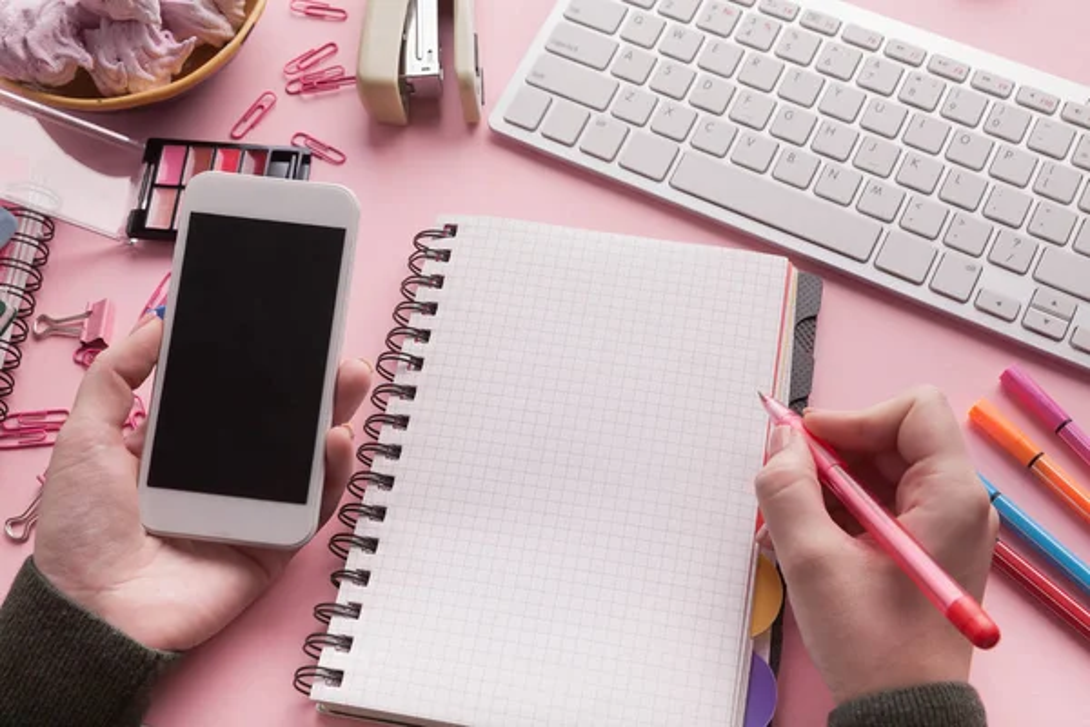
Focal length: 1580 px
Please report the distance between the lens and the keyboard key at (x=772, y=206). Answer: 67.8 centimetres.
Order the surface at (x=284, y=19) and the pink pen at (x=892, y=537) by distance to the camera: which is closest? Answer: The pink pen at (x=892, y=537).
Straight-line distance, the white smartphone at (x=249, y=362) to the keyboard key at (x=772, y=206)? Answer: 23.2 centimetres.
